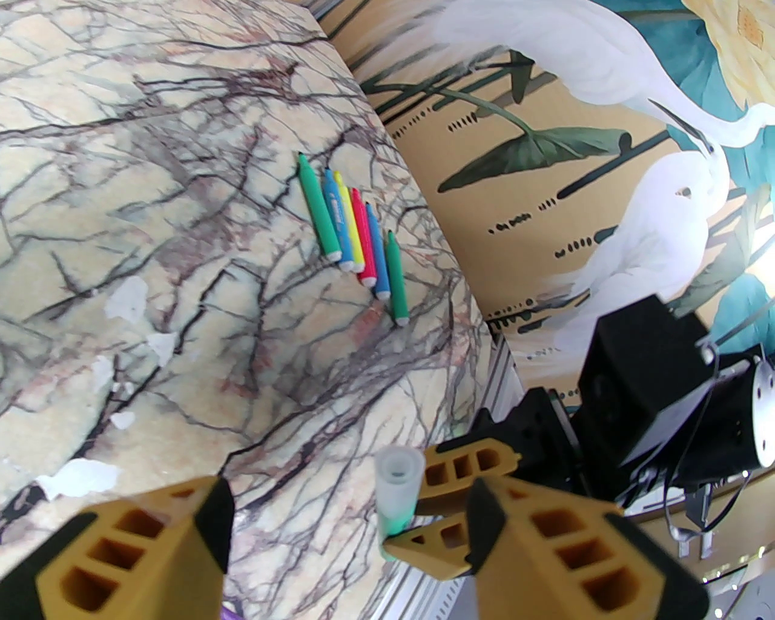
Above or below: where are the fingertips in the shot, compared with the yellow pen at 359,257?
Below.
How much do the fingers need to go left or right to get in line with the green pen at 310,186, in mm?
Left: 21mm.
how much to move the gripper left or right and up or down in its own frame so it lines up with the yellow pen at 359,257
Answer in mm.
Right: 26mm, down: 68mm.
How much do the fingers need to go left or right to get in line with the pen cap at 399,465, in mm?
Right: 20mm.
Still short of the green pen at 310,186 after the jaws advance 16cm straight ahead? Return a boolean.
True
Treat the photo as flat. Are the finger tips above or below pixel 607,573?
Above.
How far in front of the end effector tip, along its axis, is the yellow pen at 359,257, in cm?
32.2cm.
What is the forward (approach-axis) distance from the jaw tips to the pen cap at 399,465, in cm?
1.7cm.
